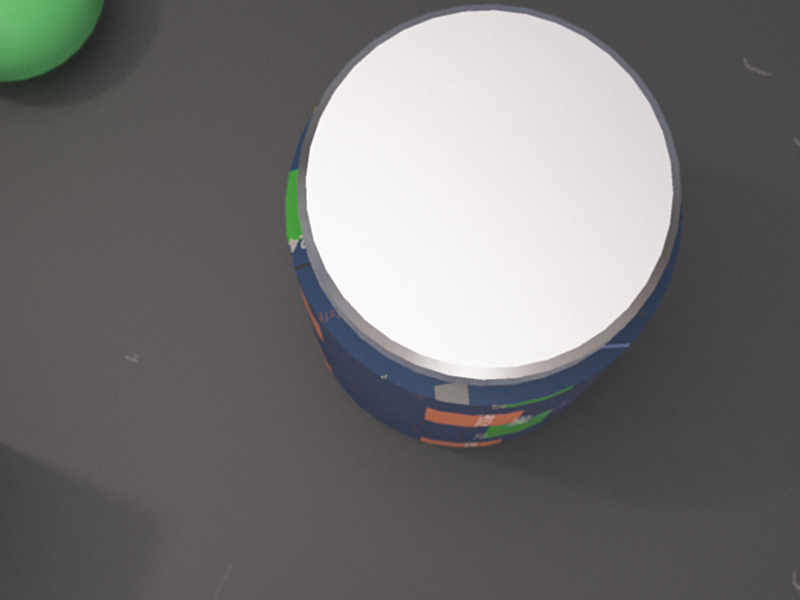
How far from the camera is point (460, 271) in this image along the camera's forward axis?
12.89 inches

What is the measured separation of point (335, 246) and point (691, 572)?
170 mm

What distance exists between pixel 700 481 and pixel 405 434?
0.265 ft

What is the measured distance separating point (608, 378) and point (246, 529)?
106 millimetres

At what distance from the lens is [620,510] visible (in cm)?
44.9

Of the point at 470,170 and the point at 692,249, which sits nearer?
the point at 470,170

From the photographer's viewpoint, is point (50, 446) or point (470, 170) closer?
point (470, 170)

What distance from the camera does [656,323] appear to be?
45.8 centimetres

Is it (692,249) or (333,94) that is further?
(692,249)

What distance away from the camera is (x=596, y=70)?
1.097ft

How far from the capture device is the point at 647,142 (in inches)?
13.07

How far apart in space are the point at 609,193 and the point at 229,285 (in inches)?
6.17

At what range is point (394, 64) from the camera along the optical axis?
1.097 ft

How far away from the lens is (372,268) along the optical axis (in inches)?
12.89

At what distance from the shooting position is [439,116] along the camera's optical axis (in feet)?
1.09

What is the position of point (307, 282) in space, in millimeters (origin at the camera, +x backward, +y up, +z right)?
(-346, 4, -19)

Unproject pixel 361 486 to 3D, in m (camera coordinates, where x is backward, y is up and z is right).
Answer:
(-0.450, -0.050, -0.010)

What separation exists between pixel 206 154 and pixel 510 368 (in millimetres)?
168

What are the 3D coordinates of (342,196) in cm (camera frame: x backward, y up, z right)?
(-33.0, 2.0, -1.1)

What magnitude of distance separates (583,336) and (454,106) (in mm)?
52

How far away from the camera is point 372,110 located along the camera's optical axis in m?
0.33
